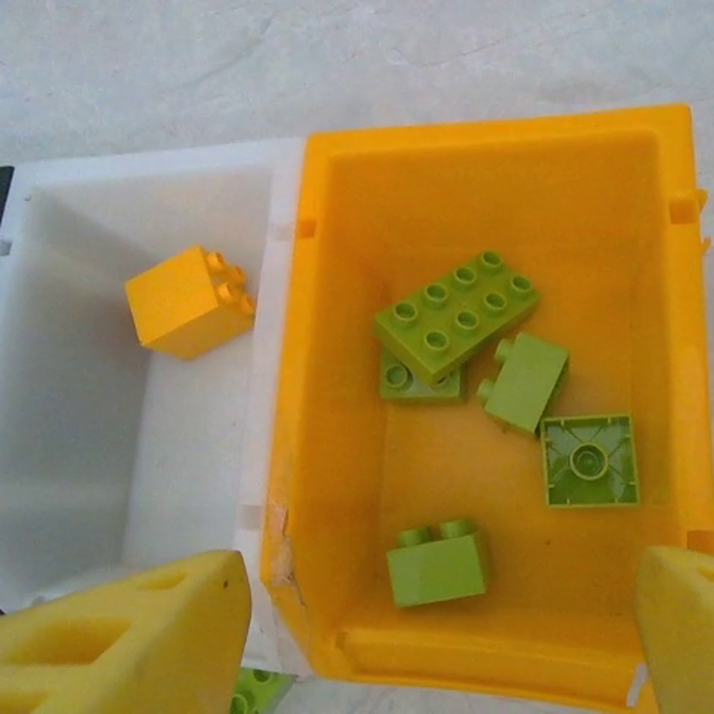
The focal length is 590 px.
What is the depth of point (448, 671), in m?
0.19
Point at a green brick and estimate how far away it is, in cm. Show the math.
Location: (534, 365)
Edges: (503, 422), (541, 339)
Size in the image = √((541 - 503)² + (422 - 339)²) = 91 px
True size ≈ 3.2 cm
Distance = focal length · true size / size in the image = 590 · 3.2 / 91 = 20.7 cm
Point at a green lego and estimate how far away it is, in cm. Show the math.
Location: (445, 320)
Edges: (434, 283), (482, 346)
Size in the image = √((482 - 434)² + (346 - 283)²) = 79 px
True size ≈ 3.0 cm
Distance = focal length · true size / size in the image = 590 · 3.0 / 79 = 22.4 cm
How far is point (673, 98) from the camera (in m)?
0.25
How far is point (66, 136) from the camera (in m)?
0.33
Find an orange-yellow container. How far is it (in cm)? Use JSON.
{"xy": [588, 201], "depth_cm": 20.0}
